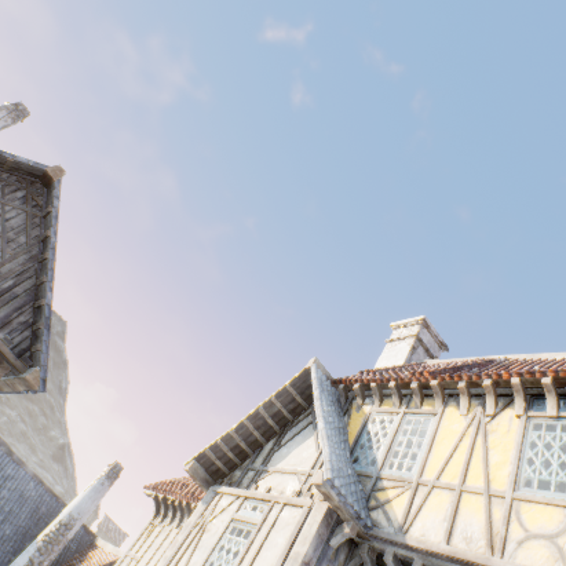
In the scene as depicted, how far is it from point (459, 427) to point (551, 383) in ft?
5.91

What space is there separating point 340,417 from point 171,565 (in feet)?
14.2

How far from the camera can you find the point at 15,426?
8565cm

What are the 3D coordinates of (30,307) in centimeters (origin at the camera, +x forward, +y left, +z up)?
(981, 532, -44)

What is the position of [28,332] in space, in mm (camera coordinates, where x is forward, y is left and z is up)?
(9723, 5290, -946)

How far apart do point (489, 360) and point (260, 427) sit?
19.1ft

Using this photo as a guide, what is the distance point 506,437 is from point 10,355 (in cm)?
941

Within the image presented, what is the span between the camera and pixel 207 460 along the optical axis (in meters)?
11.2

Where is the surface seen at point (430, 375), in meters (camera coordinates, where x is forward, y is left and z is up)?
(9.10, -3.02, -1.80)

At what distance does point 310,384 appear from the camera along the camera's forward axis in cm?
1113

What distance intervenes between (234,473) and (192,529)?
4.96 ft

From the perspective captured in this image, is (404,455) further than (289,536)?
Yes

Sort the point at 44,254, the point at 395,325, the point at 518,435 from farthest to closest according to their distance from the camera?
1. the point at 395,325
2. the point at 44,254
3. the point at 518,435

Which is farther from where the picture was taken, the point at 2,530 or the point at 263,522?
the point at 2,530

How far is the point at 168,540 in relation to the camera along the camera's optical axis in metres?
12.8

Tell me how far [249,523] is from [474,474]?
13.9ft

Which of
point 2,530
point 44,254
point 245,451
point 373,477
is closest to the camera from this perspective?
point 373,477

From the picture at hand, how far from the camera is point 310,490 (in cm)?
883

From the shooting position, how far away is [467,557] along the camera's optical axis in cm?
639

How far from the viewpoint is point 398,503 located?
7772mm

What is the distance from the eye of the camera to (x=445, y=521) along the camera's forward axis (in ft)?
23.0

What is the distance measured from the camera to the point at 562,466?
257 inches

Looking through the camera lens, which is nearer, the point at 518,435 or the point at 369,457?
the point at 518,435
